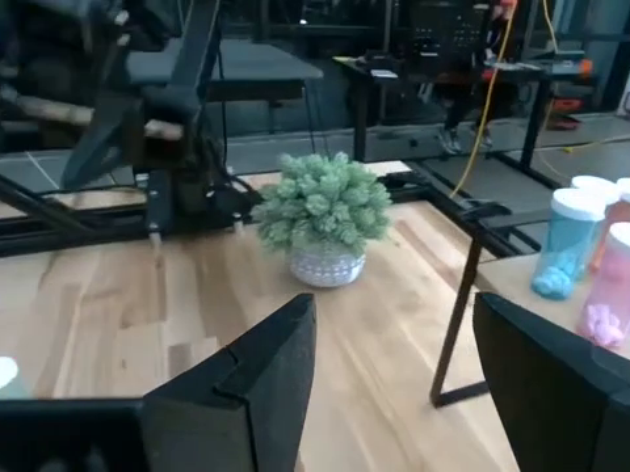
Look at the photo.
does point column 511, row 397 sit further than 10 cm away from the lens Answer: no
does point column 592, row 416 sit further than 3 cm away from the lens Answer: yes
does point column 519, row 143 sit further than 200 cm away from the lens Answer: yes
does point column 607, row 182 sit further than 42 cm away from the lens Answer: no
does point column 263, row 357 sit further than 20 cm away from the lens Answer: no
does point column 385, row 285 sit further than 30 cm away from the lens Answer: yes
